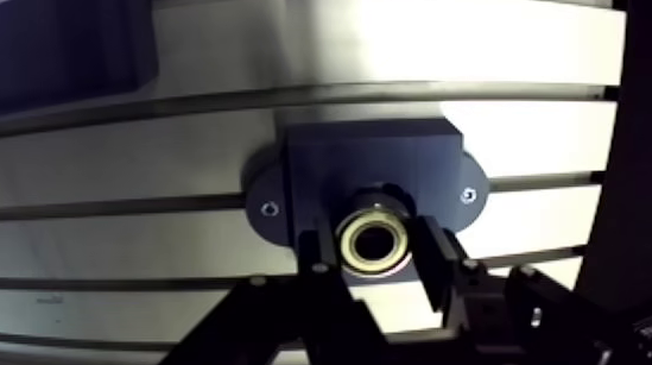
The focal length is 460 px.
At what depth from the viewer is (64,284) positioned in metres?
0.237

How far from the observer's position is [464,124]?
212 millimetres

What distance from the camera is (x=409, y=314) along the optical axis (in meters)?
0.259

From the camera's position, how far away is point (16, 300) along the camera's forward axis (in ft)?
0.778

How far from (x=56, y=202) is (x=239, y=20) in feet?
0.442

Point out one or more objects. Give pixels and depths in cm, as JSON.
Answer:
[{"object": "housing", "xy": [371, 170], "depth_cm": 18.9}, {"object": "bearing", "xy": [374, 240], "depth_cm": 18.3}]

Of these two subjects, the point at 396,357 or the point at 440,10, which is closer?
the point at 396,357

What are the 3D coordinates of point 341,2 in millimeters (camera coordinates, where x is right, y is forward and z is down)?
(7, 184, -76)

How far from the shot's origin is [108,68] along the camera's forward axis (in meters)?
0.160

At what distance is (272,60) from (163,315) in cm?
15.9

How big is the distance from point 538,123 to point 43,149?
252 mm

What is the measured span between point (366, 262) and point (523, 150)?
106 millimetres

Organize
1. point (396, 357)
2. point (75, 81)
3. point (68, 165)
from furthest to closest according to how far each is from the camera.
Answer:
point (68, 165), point (75, 81), point (396, 357)

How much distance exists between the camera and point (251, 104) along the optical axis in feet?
0.668

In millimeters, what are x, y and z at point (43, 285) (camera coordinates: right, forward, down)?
(-173, 236, 64)

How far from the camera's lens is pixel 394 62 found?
196 mm

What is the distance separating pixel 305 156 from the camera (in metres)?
0.184

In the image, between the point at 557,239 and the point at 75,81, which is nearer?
the point at 75,81
